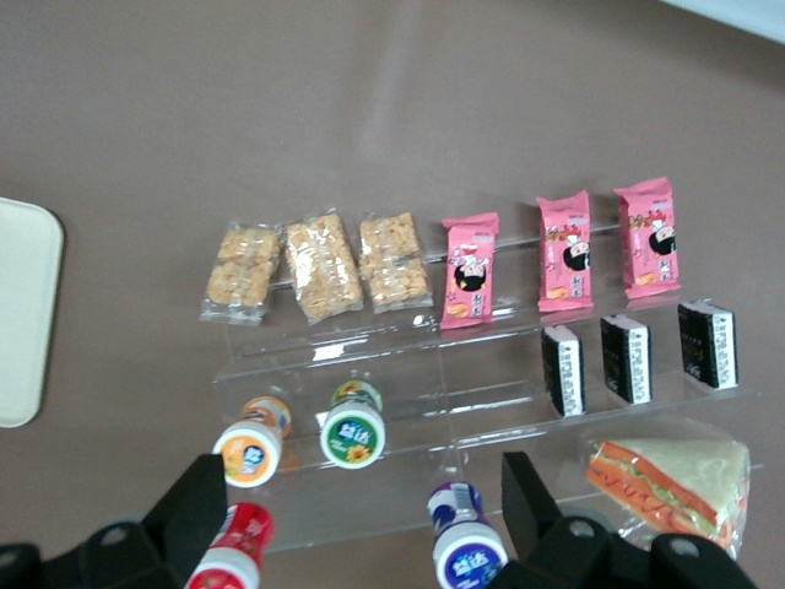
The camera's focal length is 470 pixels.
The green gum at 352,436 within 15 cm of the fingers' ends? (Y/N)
N
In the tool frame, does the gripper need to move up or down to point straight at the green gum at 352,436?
down
